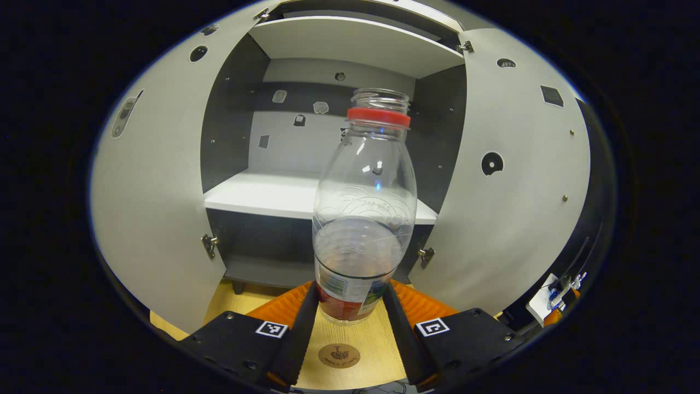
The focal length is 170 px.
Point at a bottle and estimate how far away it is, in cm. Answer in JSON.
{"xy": [365, 219], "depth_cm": 7.9}
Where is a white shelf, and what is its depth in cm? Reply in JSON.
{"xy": [262, 194], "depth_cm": 30.7}
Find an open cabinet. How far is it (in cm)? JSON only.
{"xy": [292, 191], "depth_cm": 34.8}
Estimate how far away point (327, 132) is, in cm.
48.9
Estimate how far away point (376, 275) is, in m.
0.09
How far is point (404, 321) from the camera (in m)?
0.07
